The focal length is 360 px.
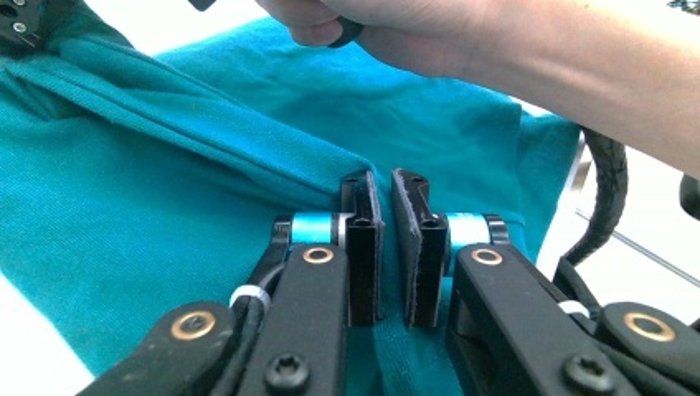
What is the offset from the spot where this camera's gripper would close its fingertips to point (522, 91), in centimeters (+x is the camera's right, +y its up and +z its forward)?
(6.7, 5.5, 4.5)

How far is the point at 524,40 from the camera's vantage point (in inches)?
5.64

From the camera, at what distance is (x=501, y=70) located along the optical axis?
154 millimetres

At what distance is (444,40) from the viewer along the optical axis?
0.152 m

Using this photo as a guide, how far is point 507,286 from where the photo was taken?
0.063 metres

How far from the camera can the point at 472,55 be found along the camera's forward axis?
0.154 m

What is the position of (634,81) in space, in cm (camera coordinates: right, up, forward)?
(11.2, 4.6, 14.0)

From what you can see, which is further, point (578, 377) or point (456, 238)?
point (456, 238)

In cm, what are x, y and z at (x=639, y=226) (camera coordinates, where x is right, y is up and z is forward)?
(83.9, -8.3, 102.9)

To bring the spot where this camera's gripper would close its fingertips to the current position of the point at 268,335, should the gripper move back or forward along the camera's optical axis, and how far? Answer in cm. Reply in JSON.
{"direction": "back", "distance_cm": 6.0}

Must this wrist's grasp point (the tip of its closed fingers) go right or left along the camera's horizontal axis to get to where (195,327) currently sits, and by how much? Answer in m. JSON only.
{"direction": "left", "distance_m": 0.034}

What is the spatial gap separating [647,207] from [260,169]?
51.92 inches

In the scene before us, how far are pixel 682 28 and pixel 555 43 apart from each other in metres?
0.042

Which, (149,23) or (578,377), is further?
(149,23)

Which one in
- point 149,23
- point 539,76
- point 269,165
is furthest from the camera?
point 149,23

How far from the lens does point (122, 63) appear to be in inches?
6.20

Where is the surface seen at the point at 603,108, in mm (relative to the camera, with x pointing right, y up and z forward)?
(106, 38, 149)

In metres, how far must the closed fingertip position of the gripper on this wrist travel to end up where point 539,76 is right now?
0.098

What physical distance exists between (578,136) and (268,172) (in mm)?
160

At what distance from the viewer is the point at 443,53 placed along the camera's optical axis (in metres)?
0.158

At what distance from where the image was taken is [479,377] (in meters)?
0.072

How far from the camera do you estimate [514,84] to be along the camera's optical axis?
15.7 cm

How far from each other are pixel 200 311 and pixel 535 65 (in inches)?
6.03

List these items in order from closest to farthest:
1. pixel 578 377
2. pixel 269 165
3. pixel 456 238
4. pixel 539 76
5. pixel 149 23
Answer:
pixel 578 377, pixel 456 238, pixel 269 165, pixel 539 76, pixel 149 23

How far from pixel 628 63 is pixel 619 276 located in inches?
40.71

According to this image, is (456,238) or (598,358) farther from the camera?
(456,238)

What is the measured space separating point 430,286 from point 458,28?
11.1 cm
